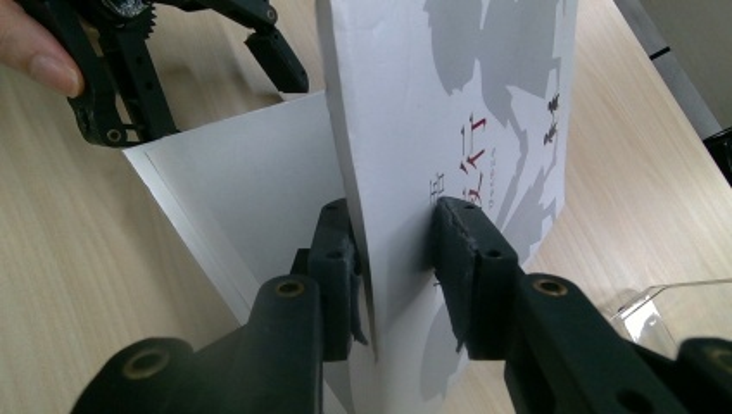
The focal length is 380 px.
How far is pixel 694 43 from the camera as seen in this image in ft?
3.54

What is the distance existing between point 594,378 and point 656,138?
415 millimetres

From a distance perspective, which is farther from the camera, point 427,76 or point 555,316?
point 427,76

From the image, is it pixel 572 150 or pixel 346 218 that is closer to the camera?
pixel 346 218

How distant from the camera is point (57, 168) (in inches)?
7.66

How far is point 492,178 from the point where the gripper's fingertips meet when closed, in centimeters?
6.6

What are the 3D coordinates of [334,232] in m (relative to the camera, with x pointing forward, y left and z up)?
(0.086, 0.007, -0.006)

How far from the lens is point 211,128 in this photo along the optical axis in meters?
0.22

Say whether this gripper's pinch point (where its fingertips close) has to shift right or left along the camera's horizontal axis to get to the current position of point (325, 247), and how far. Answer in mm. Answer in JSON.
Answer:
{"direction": "left", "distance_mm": 17}

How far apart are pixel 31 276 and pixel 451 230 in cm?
20.1

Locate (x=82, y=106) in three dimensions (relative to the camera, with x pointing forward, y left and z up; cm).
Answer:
(14.5, 11.0, 3.9)

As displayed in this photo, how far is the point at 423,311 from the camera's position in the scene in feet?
0.38

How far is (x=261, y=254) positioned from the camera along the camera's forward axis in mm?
217

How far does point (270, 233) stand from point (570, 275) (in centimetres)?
22.4

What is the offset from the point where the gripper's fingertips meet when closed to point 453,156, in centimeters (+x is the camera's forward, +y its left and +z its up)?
(0.1, -1.8, 2.2)

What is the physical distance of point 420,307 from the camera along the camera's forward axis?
11.2 centimetres

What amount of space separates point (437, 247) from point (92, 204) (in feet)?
0.61

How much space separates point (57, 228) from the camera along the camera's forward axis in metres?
0.19

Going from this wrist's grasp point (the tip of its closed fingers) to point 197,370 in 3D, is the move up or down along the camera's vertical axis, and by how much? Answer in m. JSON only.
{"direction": "down", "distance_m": 0.018}

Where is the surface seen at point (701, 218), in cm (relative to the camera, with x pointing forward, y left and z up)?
(35.0, -31.6, -1.1)

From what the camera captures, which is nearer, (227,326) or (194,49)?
(227,326)

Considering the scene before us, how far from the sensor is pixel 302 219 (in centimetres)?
23.0

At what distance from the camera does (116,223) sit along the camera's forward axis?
196 millimetres

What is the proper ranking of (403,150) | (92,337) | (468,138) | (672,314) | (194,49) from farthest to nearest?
(672,314) > (194,49) > (92,337) > (468,138) > (403,150)

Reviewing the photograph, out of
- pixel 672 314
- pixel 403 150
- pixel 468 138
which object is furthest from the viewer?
pixel 672 314

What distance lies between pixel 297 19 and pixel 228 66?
6.6 cm

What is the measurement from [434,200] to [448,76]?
34mm
